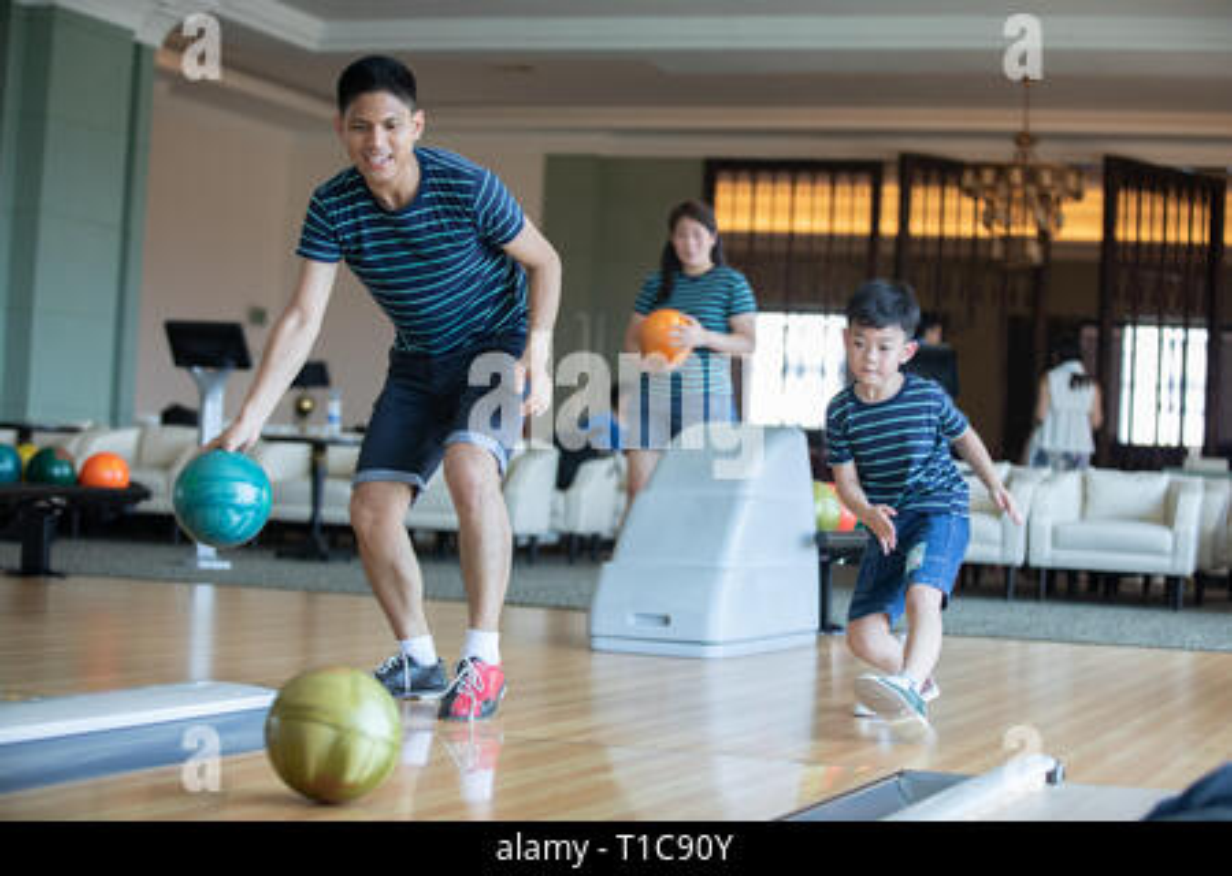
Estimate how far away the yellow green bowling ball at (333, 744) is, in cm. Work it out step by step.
Endpoints: (264, 735), (403, 735)
Real size ≈ 19.5 cm
Size in the image = 403 − 264 = 139 px
Focal length ≈ 1660 px
Distance from the camera = focal length × real size / size in the image = 1660 × 19.5 / 139 = 232.9 cm
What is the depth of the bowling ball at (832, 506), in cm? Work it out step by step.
Endpoints: (830, 482), (830, 532)
Real size ≈ 17.7 cm
Size in the image = 532 − 482 = 50 px
Distance from the camera = focal length × real size / size in the image = 1660 × 17.7 / 50 = 587.6 cm
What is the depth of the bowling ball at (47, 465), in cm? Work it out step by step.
Endpoints: (23, 471), (76, 471)
Real size ≈ 21.9 cm
Size in the image = 76 − 23 = 53 px
Distance from the camera = focal length × real size / size in the image = 1660 × 21.9 / 53 = 685.9 cm
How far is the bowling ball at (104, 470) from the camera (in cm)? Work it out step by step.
Endpoints: (78, 473), (130, 473)
Real size ≈ 22.0 cm
Size in the image = 130 − 78 = 52 px
Distance from the camera = focal length × real size / size in the image = 1660 × 22.0 / 52 = 702.3 cm
